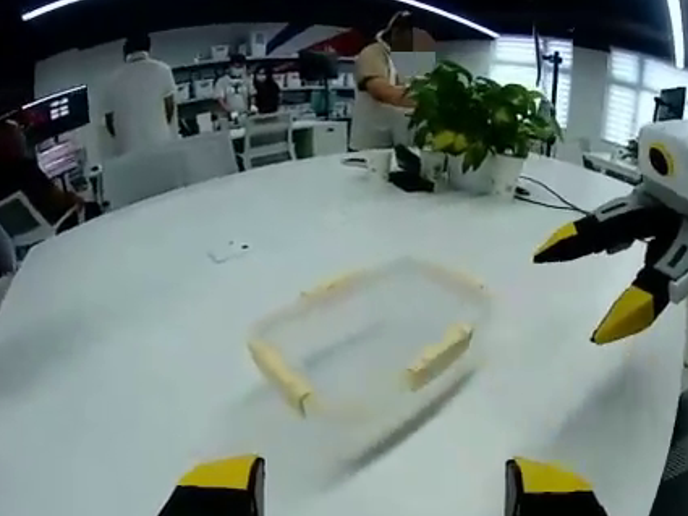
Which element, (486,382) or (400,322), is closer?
(486,382)

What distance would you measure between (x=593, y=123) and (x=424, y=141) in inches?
196.92

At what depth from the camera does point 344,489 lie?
185mm

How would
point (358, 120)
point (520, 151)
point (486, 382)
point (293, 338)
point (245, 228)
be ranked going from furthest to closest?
point (358, 120) → point (520, 151) → point (245, 228) → point (293, 338) → point (486, 382)

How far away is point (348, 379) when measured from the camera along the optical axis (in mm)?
275

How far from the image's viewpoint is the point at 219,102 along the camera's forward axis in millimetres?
4330

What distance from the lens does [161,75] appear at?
6.497ft

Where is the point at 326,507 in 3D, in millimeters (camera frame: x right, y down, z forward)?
(-16, 154, 173)

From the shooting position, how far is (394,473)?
19.3 centimetres

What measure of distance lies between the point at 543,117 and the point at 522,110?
7.0cm

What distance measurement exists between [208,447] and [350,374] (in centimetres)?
13.5

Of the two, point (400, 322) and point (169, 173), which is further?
point (169, 173)

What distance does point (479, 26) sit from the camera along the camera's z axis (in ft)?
15.89

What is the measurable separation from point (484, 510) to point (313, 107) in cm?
481.7

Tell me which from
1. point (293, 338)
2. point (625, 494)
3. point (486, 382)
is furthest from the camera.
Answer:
point (293, 338)

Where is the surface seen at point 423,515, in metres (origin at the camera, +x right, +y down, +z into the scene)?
(0.045, 0.157, 0.163)

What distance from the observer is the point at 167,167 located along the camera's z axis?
973 millimetres

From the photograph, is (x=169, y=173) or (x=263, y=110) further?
(x=263, y=110)

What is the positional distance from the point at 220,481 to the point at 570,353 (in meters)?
0.34

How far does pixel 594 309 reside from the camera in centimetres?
35.0

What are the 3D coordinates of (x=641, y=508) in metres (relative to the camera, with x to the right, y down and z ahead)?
(0.211, 0.175, 0.122)

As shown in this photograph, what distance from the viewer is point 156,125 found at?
2.08 meters

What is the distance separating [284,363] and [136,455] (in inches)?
6.16
